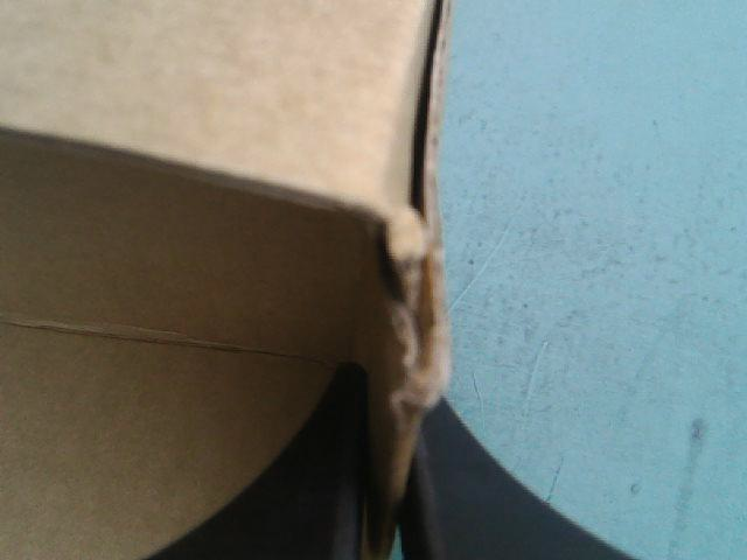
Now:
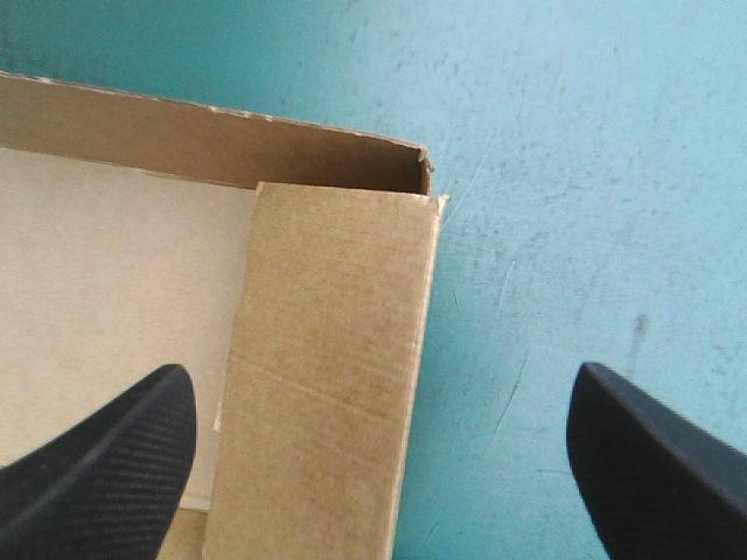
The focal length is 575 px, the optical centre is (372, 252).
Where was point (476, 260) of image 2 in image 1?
[501, 338]
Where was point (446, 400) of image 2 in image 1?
hidden
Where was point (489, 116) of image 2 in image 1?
[519, 176]
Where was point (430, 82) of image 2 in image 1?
[454, 135]
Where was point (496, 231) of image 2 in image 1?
[526, 305]
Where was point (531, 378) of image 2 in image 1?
[567, 493]
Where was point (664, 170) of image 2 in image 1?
[714, 253]
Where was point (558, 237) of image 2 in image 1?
[597, 318]
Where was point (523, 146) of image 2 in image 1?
[556, 212]
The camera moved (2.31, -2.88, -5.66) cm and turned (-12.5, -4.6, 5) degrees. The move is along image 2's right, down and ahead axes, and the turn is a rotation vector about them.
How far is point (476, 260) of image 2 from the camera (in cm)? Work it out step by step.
Match in image 1: (501, 338)
Lens distortion: small
Without the rotation = (501, 338) rotated by (12.5, 4.6, -5) degrees = (551, 199)
Disparity in x = 551 - 476 = 75 px
Pixels from centre = 551 - 372 = 179 px
Depth = (focal length * move right - pixels from centre * move ahead) / disparity = (575 * 2.31 - 179 * (-5.66)) / 75 = (1328.25 - (-1013.14)) / 75 = 2341.39 / 75 = 31.2 cm
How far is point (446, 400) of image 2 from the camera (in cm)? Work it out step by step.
Match in image 1: hidden, so can't triangulate
Estimated depth ≈ 31.1 cm
